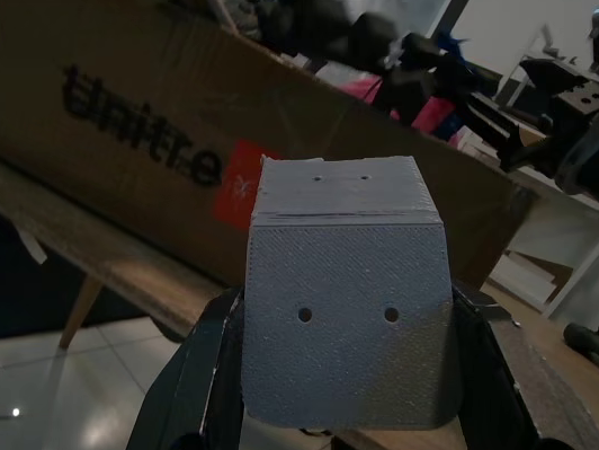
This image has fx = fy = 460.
Q1. For this image, is the camera closer to the block near (345, 317) or not, when compared with the point at (269, 184)?
a. No
b. Yes
A1. b

Q2. Find the distance between the point at (246, 329) and the camera.
a. 60 mm
b. 148 mm
c. 94 mm
A2. c

Q3. Which sits closer to the camera, the point at (477, 117) or the point at (336, 423), in this frame?
a. the point at (477, 117)
b. the point at (336, 423)
A3. b

Q4. Please report the distance between the lens and the point at (392, 271).
a. 94 mm
b. 48 mm
A4. a

Q5. Guess how far the point at (241, 18) is from the lens.
a. 612 mm
b. 1656 mm
c. 1007 mm
d. 372 mm
A5. d

Q6. is the camera less than 200 mm away from the point at (434, 80)
a. No
b. Yes
A6. a

